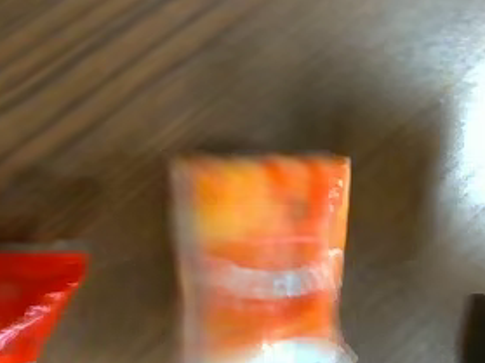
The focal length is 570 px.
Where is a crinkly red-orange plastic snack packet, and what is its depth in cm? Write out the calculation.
Position in the image: (261, 205)
Opposite edges: (182, 294), (337, 289)
Size in pixels = sqrt((337 - 182)^2 + (294 - 289)^2) = 155 px
Physical size ≈ 4.8 cm
Depth = focal length * physical size / size in pixels = 570 * 4.8 / 155 = 17.7 cm
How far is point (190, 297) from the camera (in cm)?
17.5
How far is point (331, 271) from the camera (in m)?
0.176
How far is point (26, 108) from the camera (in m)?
0.169
